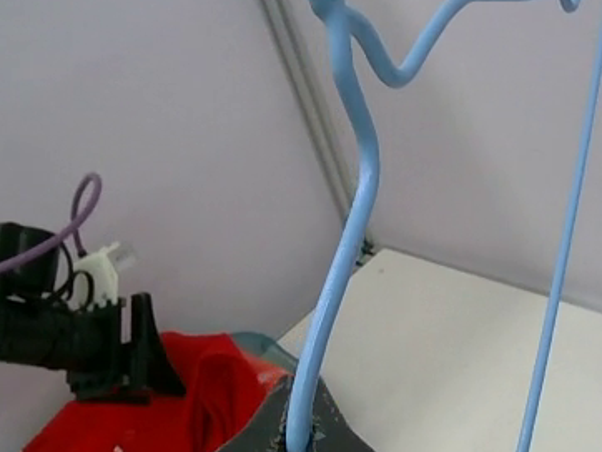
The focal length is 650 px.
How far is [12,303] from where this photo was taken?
0.537 metres

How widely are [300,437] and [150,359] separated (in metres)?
0.547

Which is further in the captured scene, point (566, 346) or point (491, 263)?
point (491, 263)

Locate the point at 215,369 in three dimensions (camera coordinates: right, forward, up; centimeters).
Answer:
(-9.2, 68.9, -15.5)

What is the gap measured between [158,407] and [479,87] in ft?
1.680

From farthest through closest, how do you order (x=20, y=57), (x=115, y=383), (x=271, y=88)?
(x=271, y=88)
(x=20, y=57)
(x=115, y=383)

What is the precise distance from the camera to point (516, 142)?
0.761 m

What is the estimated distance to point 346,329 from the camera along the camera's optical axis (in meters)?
0.919

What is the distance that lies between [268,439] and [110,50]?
30.09 inches

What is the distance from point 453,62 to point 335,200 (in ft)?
1.162

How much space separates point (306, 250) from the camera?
1.052m

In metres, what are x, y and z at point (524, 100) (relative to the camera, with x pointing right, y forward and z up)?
(0.244, 0.722, 0.135)

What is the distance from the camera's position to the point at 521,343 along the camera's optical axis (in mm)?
783

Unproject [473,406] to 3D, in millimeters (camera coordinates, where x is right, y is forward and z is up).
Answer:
(197, 726, -207)

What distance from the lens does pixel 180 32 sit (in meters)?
0.847

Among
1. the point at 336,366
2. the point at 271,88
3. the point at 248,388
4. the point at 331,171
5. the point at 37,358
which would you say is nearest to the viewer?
the point at 37,358

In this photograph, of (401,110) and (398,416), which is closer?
(398,416)

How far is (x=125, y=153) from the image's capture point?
828mm

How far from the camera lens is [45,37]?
0.747 meters

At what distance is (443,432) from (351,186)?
17.85 inches

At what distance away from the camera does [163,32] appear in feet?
2.737

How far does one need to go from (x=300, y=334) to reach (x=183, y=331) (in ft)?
0.552
